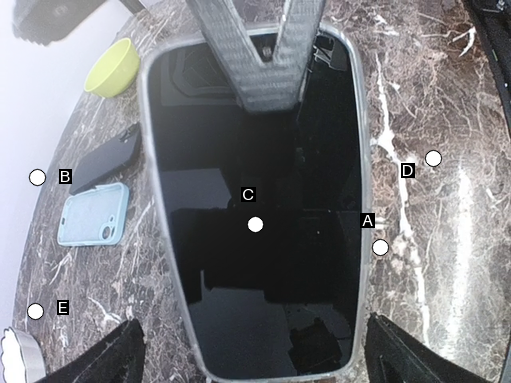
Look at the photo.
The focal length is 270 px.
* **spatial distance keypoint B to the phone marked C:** 23.4 in
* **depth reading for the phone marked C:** 3.6 in
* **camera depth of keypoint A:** 6.8 in
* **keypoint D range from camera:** 6.9 in
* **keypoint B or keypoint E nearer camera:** Keypoint E
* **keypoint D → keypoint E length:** 22.6 in
